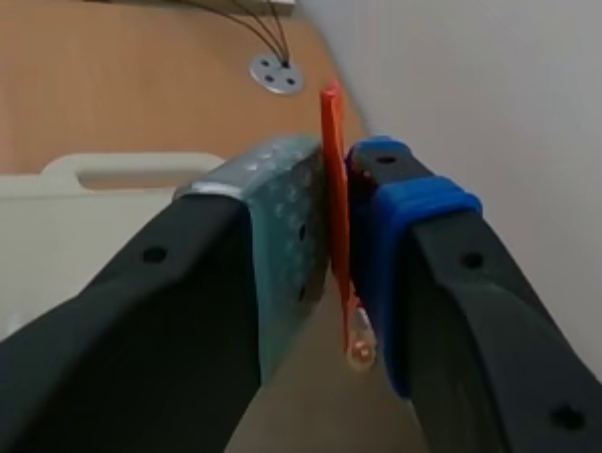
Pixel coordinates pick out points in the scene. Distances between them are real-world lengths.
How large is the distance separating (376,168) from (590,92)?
0.66 m

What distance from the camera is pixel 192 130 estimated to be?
91.9cm

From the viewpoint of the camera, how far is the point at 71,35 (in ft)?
3.10

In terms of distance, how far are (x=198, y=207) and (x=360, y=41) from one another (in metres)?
0.97

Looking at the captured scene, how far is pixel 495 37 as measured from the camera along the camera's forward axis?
811mm

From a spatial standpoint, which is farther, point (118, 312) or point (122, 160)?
point (122, 160)

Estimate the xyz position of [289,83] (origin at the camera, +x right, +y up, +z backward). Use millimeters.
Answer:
(-13, 187, -1035)

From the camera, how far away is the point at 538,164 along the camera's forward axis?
780 mm

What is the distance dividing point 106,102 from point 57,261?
16.94 inches

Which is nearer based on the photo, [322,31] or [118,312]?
[118,312]

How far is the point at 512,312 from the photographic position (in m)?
0.08

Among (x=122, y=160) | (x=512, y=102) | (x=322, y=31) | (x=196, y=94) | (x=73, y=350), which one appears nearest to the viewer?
(x=73, y=350)

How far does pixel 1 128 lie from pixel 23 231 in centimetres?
36.1

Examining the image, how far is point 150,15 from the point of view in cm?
102.0

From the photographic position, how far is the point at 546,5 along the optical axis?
0.74 metres

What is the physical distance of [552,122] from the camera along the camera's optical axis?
75.9 cm

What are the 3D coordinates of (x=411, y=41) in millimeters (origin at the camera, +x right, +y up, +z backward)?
(133, 225, -940)

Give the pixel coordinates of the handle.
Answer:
(334, 124)
